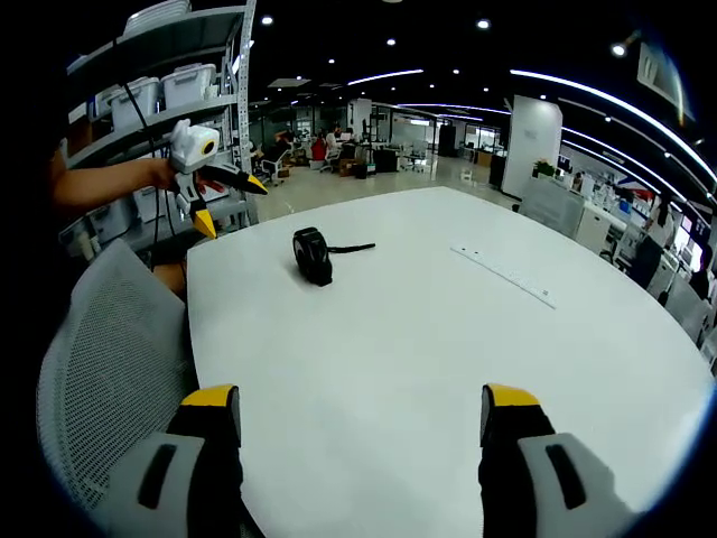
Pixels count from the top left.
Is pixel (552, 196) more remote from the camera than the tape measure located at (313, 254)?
Yes.
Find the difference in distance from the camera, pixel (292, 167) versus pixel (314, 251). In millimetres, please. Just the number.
4852
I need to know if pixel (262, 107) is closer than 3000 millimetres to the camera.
No.
